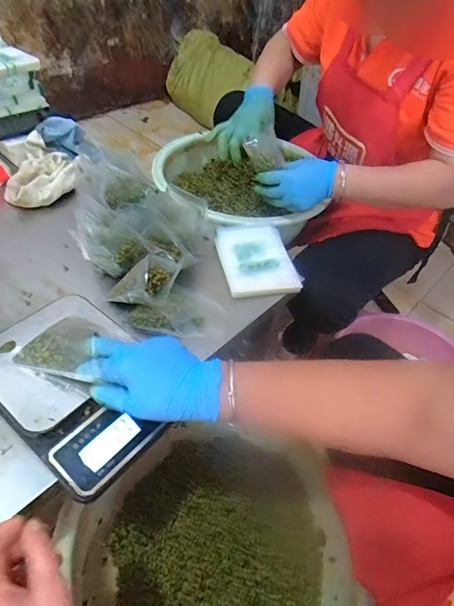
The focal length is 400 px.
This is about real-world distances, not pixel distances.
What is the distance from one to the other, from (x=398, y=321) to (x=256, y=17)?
82.11 inches

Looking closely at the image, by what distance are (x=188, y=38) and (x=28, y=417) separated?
224.7 cm

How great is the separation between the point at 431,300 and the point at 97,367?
115.3 centimetres

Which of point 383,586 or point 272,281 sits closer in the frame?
point 383,586

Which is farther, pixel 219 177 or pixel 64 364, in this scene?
pixel 219 177

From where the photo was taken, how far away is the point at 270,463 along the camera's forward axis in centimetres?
64.3

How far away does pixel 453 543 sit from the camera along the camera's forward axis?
39.5 centimetres

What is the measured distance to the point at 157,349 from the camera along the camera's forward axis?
0.393m

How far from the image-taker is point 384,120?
0.773 m

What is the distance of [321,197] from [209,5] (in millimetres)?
2045

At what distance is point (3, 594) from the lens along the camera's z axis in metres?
0.279

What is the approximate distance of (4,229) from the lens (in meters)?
0.700

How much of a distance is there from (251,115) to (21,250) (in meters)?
0.478

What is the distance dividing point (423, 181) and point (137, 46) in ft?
6.017

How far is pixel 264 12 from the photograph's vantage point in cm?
217.3

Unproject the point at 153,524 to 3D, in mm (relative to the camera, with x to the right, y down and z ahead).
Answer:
(-104, 313, 572)

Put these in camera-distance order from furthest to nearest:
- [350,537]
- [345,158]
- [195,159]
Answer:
[195,159], [345,158], [350,537]

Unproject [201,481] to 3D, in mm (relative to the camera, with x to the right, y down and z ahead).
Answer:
(-39, 272, 616)

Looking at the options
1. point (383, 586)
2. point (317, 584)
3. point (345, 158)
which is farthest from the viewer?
point (345, 158)

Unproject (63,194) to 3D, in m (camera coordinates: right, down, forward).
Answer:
(-0.300, -0.200, 0.735)

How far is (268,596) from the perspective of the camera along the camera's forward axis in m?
0.526

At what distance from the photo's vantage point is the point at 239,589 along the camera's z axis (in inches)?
20.76

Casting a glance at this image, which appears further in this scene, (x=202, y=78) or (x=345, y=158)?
(x=202, y=78)
